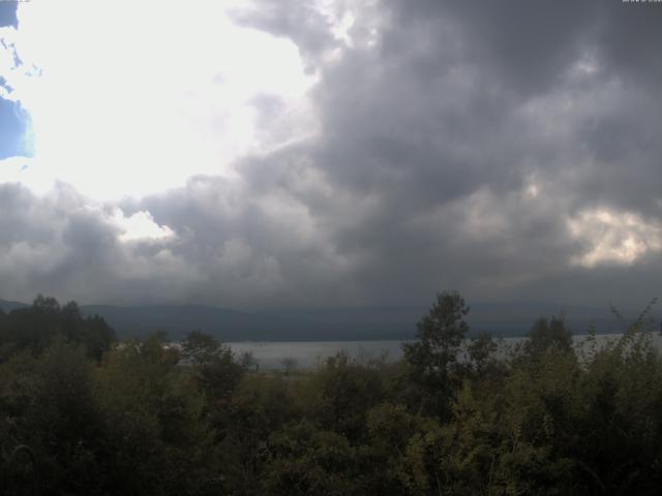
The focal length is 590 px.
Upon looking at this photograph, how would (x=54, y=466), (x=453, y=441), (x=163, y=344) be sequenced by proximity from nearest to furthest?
(x=54, y=466) < (x=453, y=441) < (x=163, y=344)

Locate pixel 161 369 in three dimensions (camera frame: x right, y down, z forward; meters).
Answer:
(-5.14, 3.69, 17.92)

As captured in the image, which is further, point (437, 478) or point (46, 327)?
point (46, 327)

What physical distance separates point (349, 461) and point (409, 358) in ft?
55.9

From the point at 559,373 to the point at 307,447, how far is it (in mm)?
5059

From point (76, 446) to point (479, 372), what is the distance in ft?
69.2

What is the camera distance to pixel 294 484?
10914 mm

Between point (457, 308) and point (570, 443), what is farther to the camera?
point (457, 308)

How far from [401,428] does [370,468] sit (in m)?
1.06

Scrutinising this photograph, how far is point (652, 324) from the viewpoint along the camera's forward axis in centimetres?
1252

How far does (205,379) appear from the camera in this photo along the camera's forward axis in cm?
3581

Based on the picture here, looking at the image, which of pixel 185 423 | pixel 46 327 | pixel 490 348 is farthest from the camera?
pixel 46 327

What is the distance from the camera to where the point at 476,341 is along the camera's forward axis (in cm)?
2802

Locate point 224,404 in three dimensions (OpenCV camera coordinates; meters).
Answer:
(-5.73, 8.47, 31.91)

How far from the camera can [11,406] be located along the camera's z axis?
1093cm

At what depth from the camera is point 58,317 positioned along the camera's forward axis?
254 ft

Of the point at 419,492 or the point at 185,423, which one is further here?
the point at 185,423

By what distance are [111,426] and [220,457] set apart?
18.6 feet

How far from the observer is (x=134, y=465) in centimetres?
994

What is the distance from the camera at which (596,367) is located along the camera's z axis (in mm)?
11352

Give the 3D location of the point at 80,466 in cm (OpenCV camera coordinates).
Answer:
(-391, 341, 920)

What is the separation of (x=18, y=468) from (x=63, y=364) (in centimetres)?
212

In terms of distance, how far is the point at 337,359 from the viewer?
27922 millimetres
